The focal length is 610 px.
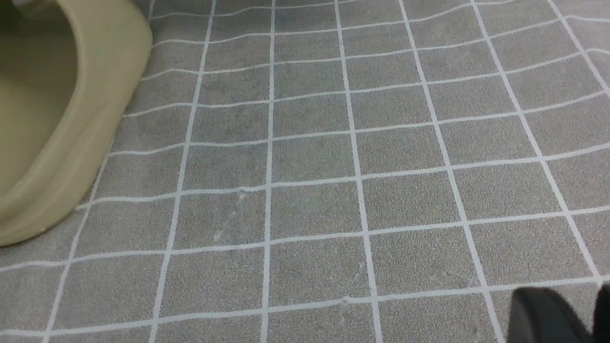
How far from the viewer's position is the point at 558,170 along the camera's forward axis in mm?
324

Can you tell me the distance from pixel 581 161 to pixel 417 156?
8.8cm

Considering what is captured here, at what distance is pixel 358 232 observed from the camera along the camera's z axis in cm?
31.0

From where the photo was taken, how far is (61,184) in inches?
13.29

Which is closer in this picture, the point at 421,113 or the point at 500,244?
the point at 500,244

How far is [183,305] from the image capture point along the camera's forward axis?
292 millimetres

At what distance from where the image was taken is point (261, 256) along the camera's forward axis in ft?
1.007

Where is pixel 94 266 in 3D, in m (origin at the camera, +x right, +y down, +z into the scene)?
(-0.108, 0.049, 0.319)

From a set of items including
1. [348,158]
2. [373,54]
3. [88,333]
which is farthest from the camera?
[373,54]

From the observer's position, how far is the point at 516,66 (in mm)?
396

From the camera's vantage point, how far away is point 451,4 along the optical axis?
1.524ft

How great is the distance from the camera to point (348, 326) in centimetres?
26.9

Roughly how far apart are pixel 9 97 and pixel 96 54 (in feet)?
0.241

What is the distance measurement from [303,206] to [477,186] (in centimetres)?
9.3

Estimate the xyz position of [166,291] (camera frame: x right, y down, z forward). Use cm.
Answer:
(-6.7, 5.9, 30.0)

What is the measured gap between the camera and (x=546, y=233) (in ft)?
0.962

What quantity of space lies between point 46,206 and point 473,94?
0.255 meters

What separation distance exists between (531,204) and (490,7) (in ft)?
0.668

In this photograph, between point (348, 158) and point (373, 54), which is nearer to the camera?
point (348, 158)

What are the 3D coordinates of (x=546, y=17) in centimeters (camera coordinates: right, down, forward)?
(17.1, -10.9, 43.5)

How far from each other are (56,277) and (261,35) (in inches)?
9.33

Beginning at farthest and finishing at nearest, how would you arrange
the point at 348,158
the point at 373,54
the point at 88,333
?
the point at 373,54, the point at 348,158, the point at 88,333
